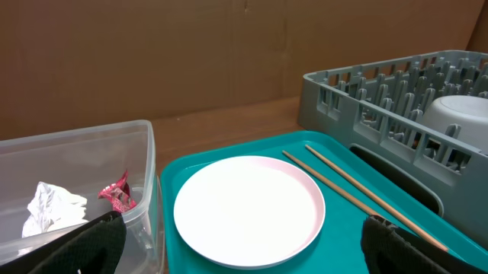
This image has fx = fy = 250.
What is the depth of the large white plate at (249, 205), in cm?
29.7
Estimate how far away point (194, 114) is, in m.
0.602
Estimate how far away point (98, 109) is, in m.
0.547
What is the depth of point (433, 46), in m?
0.753
